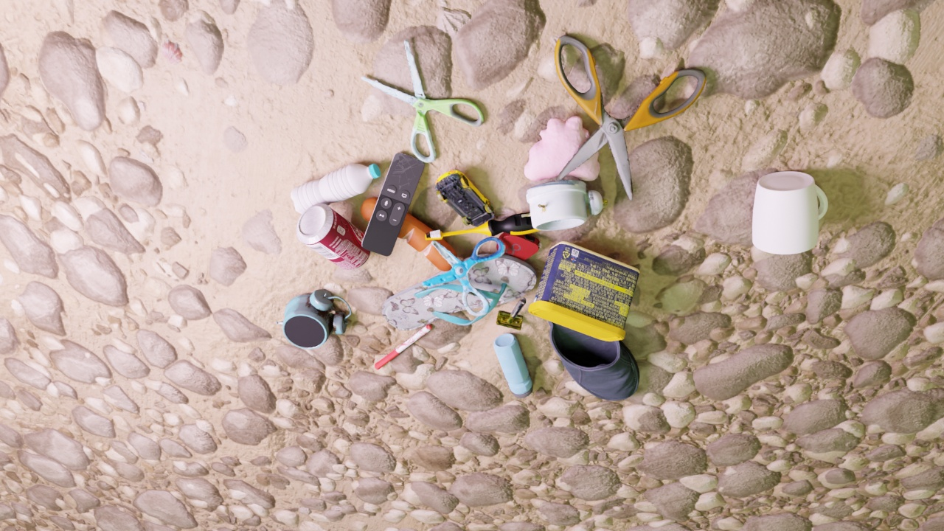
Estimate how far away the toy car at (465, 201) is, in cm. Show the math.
Opposite edges: (441, 174), (486, 222)
Physical size parallel to the image plane ≈ 9.3 cm
Size in pixels = √((486 - 441)² + (222 - 174)²) = 66 px
Focal length ≈ 680 px
Distance from the camera = focal length × physical size / size in pixels = 680 × 9.3 / 66 = 95.8 cm
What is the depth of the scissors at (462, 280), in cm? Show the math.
Opposite edges: (416, 293), (504, 293)
Physical size parallel to the image plane ≈ 13.0 cm
Size in pixels = 504 - 416 = 88 px
Distance from the camera = focal length × physical size / size in pixels = 680 × 13.0 / 88 = 100.5 cm
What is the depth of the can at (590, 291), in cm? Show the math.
Opposite edges: (541, 275), (630, 308)
Physical size parallel to the image plane ≈ 13.7 cm
Size in pixels = √((630 - 541)² + (308 - 275)²) = 95 px
Distance from the camera = focal length × physical size / size in pixels = 680 × 13.7 / 95 = 98.1 cm
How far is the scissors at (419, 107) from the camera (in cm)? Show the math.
Opposite edges: (405, 40), (478, 126)
Physical size parallel to the image plane ≈ 15.1 cm
Size in pixels = √((478 - 405)² + (126 - 40)²) = 113 px
Distance from the camera = focal length × physical size / size in pixels = 680 × 15.1 / 113 = 90.9 cm
